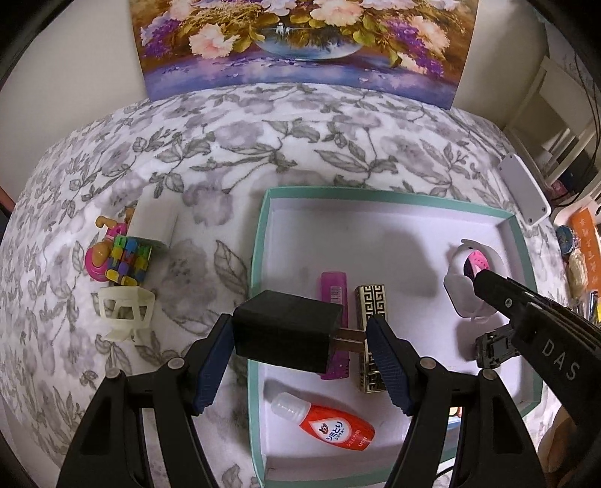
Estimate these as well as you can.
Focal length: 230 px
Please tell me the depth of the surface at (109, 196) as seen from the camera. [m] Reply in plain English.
The surface at (109, 196) appears at a camera distance of 0.206 meters.
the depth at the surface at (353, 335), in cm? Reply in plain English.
Seen from the camera, the surface at (353, 335) lies at a depth of 11.3 centimeters.
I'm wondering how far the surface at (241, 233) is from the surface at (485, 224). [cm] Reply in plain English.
Going straight from the surface at (485, 224) to the surface at (241, 233) covers 27.4 centimeters.
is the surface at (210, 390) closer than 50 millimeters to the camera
no
